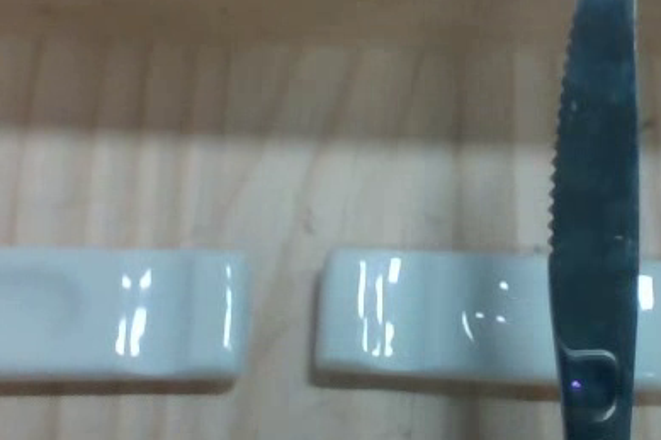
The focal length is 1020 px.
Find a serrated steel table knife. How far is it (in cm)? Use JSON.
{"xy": [600, 231], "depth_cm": 16.9}
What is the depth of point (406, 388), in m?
0.269
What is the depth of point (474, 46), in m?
0.293
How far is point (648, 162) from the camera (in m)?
0.286
